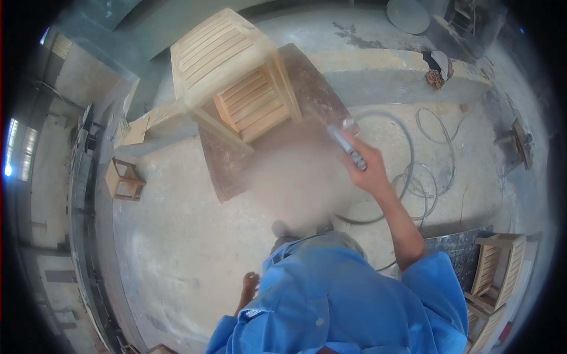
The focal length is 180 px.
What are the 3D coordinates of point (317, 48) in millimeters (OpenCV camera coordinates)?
(354, -1456, 1631)

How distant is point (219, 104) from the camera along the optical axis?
76.6 centimetres

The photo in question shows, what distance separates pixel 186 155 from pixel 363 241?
1.80m

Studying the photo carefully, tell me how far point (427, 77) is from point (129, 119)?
3.42m

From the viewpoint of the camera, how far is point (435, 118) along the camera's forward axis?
1234mm

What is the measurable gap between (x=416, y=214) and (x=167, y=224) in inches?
96.98

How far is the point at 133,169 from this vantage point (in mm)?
1948

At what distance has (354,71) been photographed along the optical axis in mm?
999

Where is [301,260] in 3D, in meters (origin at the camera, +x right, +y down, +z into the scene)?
(0.036, 0.196, 0.398)

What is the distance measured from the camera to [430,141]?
119.7 centimetres

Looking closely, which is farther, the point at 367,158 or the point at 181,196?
the point at 181,196

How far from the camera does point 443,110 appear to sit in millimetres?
1214

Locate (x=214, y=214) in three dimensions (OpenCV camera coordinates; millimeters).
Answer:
(-643, 328, 1544)

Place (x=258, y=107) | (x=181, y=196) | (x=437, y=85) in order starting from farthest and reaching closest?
(x=181, y=196) > (x=437, y=85) > (x=258, y=107)

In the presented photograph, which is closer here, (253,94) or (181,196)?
(253,94)

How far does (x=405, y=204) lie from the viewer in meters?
1.20

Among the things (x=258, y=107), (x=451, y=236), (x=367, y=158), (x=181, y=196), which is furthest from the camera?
(x=181, y=196)

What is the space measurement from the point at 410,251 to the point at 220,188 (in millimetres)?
796

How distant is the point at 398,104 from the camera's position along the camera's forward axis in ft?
4.47

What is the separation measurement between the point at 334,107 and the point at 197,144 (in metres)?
1.36

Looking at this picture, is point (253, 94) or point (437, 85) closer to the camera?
point (253, 94)

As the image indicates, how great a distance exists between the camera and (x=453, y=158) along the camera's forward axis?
3.649ft

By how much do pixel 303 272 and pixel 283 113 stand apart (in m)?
0.57
